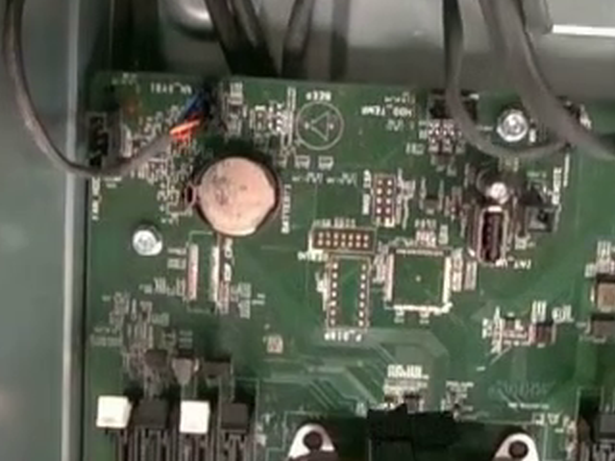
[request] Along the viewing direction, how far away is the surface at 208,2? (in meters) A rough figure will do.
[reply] 0.21m
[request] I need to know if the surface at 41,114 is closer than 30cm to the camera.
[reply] yes
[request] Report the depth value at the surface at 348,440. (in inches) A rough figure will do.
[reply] 9in
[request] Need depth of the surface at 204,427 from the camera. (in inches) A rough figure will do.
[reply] 8in
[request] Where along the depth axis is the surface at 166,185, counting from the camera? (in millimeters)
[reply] 208mm
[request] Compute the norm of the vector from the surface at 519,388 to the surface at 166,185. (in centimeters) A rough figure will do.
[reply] 11cm
